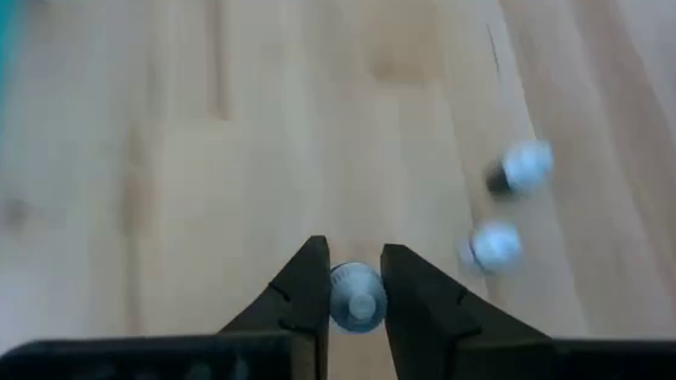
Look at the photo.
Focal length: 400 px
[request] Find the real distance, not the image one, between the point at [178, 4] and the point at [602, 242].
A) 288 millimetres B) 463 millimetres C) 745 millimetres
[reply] A) 288 millimetres
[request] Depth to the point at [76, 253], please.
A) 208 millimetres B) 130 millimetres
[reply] A) 208 millimetres
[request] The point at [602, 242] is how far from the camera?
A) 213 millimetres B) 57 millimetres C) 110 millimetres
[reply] A) 213 millimetres
